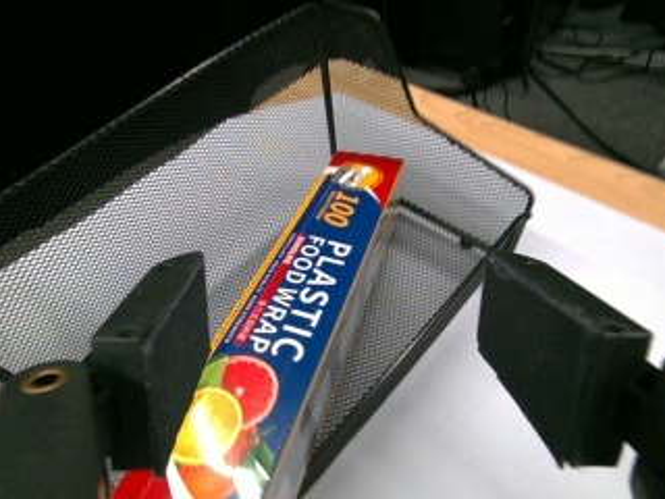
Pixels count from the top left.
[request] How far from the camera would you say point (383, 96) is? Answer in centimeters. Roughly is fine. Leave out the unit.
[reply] 32
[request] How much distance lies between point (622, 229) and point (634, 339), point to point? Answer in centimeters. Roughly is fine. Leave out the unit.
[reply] 35
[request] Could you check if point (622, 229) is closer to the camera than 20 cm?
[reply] no
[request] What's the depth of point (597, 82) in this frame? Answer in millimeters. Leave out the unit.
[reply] 1692
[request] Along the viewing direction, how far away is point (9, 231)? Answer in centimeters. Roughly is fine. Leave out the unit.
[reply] 22
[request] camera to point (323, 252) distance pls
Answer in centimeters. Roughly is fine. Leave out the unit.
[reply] 25
